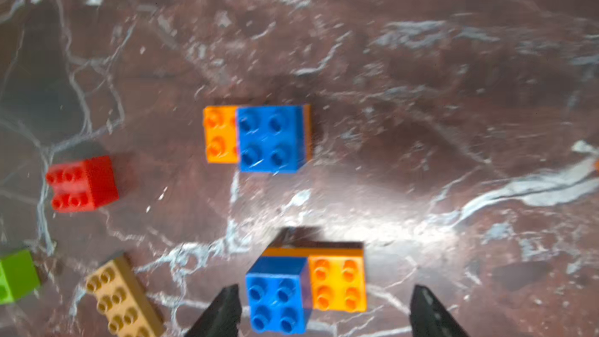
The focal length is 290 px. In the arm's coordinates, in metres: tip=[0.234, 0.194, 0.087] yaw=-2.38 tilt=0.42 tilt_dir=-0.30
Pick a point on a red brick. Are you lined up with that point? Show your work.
Red brick: at (81, 183)
Where the gripper would land: (353, 214)
Error right in the image ≈ -0.181 m
Error up in the image ≈ 0.012 m
Image right, in the arm's axes = (cos(yaw), sin(yaw)) = (cos(-2.38), sin(-2.38)) = (-0.724, -0.690)
Image up, in the arm's axes = (-sin(yaw), cos(yaw)) = (0.690, -0.724)
Move = error right × image right + error up × image up = -0.181 × (-0.724, -0.690) + 0.012 × (0.690, -0.724) = (0.139, 0.116) m
New position = tip + move = (0.234, 0.194) + (0.139, 0.116) = (0.373, 0.310) m
Distance to move = √(0.139² + 0.116²) = 0.181 m
Lined up (within 0.02 m)? 0.181 ≥ 0.02, so no
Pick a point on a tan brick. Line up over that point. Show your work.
Tan brick: at (123, 308)
Where the gripper would land: (353, 214)
Error right in the image ≈ -0.167 m
Error up in the image ≈ -0.078 m
Image right, in the arm's axes = (cos(yaw), sin(yaw)) = (cos(-2.38), sin(-2.38)) = (-0.724, -0.690)
Image up, in the arm's axes = (-sin(yaw), cos(yaw)) = (0.690, -0.724)
Move = error right × image right + error up × image up = -0.167 × (-0.724, -0.690) + (-0.078) × (0.690, -0.724) = (0.067, 0.172) m
New position = tip + move = (0.234, 0.194) + (0.067, 0.172) = (0.301, 0.366) m
Distance to move = √(0.067² + 0.172²) = 0.185 m
Lined up already (within 0.02 m)? 0.185 ≥ 0.02, so no
